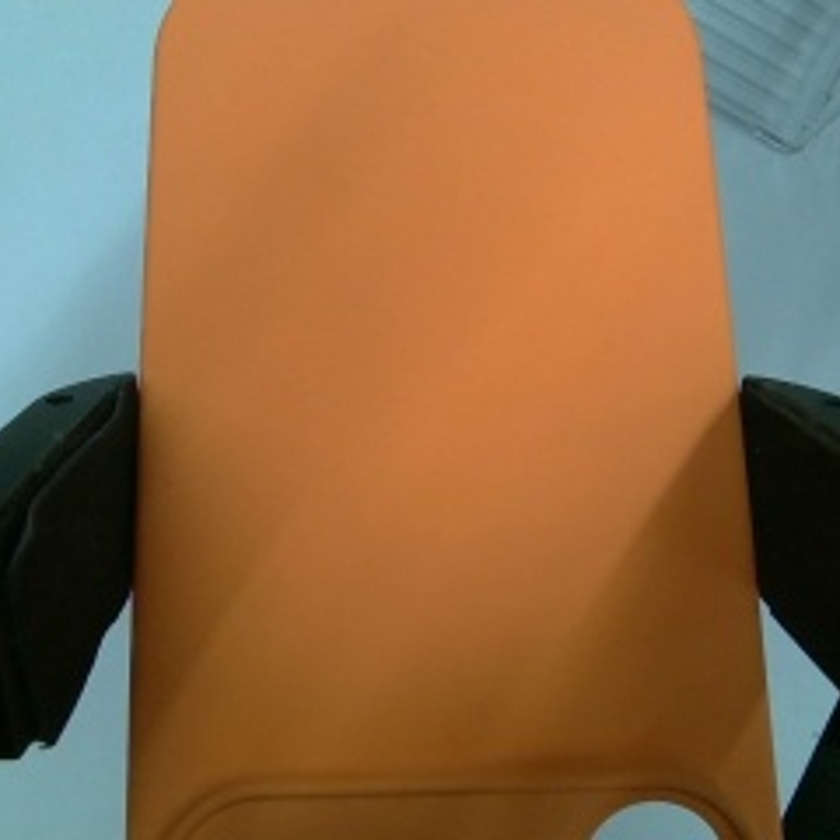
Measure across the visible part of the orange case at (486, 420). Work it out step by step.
Physical size ≈ 6.8 cm
Edge pixels: (145, 420), (736, 420)
Apparent size = 736 − 145 = 591 px
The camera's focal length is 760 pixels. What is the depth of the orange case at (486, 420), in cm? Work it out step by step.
Distance = focal length × physical size ÷ apparent size = 760 × 6.8 ÷ 591 = 8.7 cm
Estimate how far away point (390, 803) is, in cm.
7.9
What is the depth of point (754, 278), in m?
0.250
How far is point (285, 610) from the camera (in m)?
0.083
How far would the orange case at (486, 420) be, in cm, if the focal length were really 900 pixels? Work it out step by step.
Distance = focal length × physical size ÷ apparent size = 900 × 6.8 ÷ 591 = 10.4 cm
